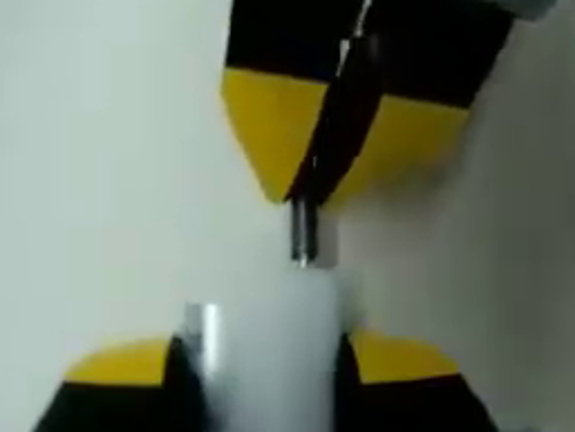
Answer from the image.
Where along the depth axis is the white charger adapter near (260,395), counting from the camera? Tell me briefly.
=> 98 mm, roughly.
Where along the depth axis is the point at (385,79), counting from the camera? Tell me briefly.
=> 88 mm, roughly.
Where along the depth axis is the point at (173,139), counting from the camera? Tell me briefly.
=> 140 mm, roughly.
Where along the depth axis is the point at (567,157), counting from the camera? Tell me briefly.
=> 148 mm, roughly.
Where along the depth axis is the point at (244,251), counting from the camera? Tell me briefly.
=> 137 mm, roughly.
